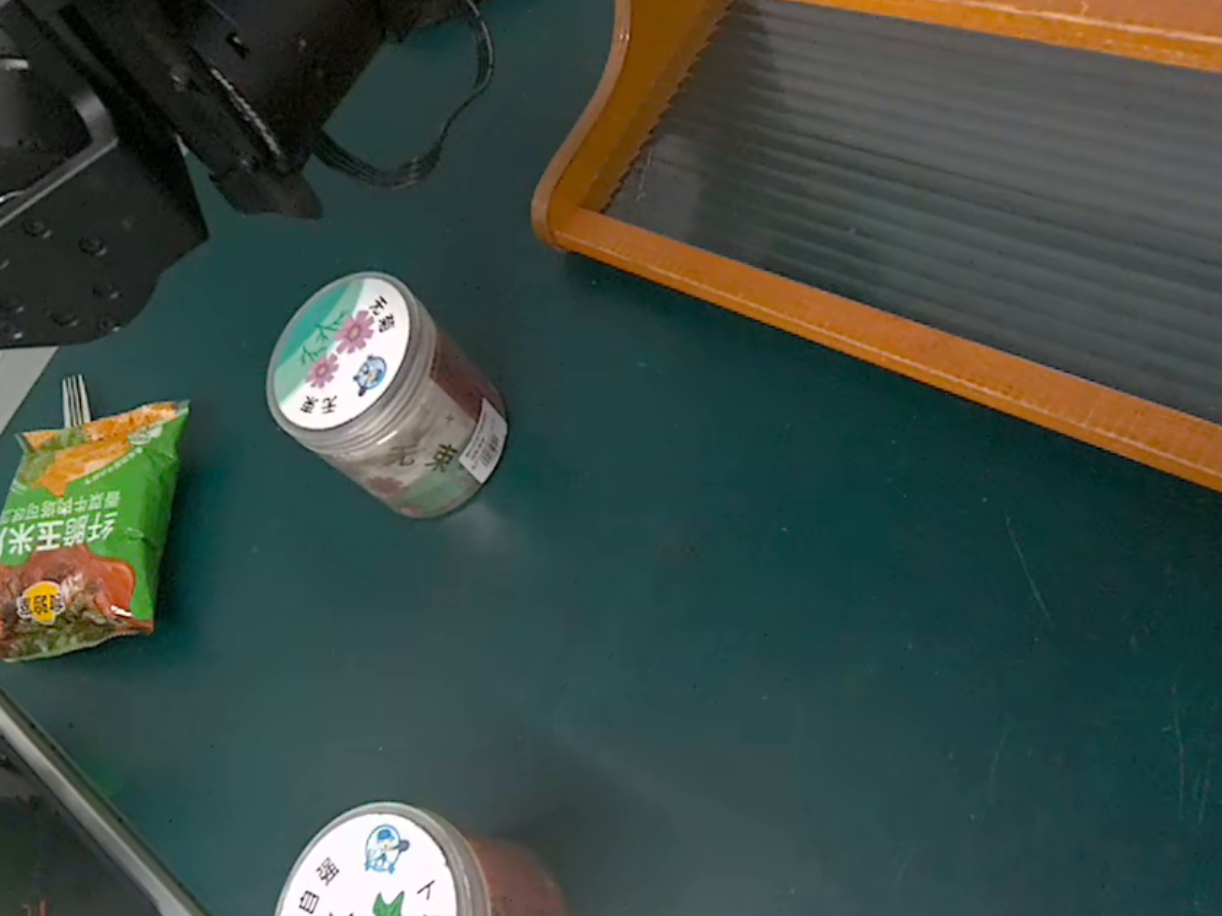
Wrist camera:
I'd like to know which is nearer the camera: the jar at (383, 393) or the snack packet. the jar
